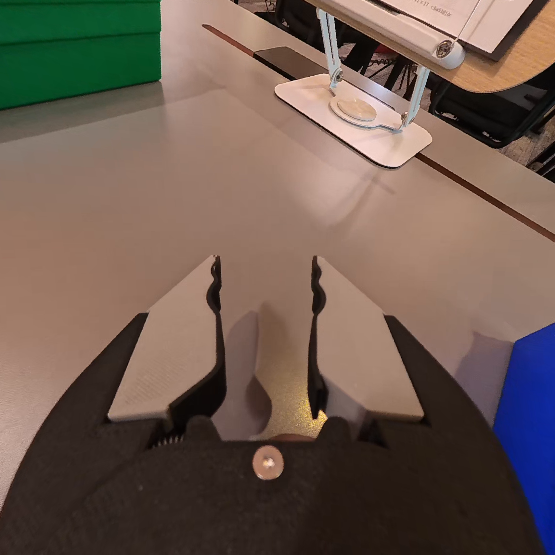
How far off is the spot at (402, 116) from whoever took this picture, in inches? Roughly 15.8 inches.
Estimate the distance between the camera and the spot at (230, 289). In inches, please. Roughly 8.0 inches.
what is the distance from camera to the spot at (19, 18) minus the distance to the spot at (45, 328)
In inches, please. Roughly 2.4 inches.
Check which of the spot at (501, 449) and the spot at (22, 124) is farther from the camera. The spot at (22, 124).
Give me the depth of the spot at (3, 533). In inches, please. Roughly 1.6 inches.
